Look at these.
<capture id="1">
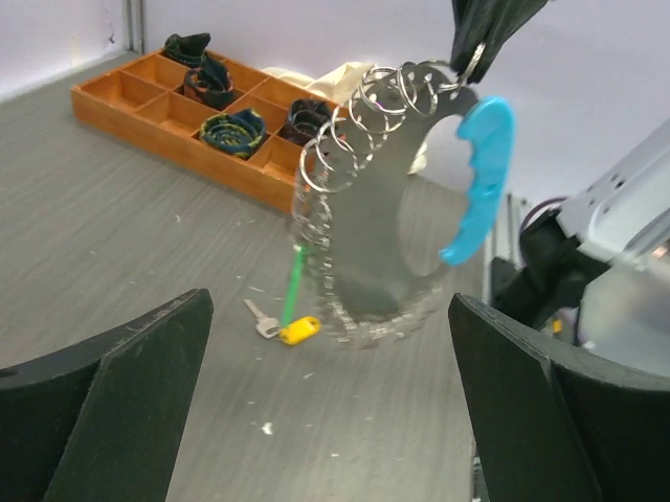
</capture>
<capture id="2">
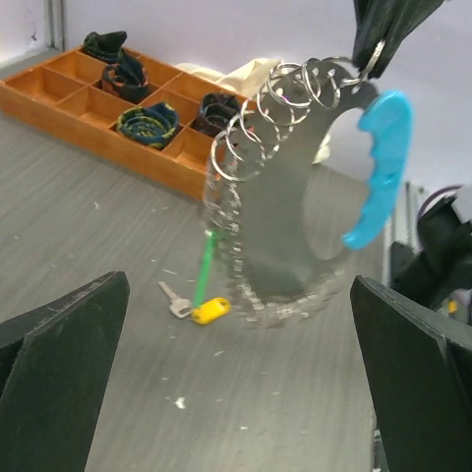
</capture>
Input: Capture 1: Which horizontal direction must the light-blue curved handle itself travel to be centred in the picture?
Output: left
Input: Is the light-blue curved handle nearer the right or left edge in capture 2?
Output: right
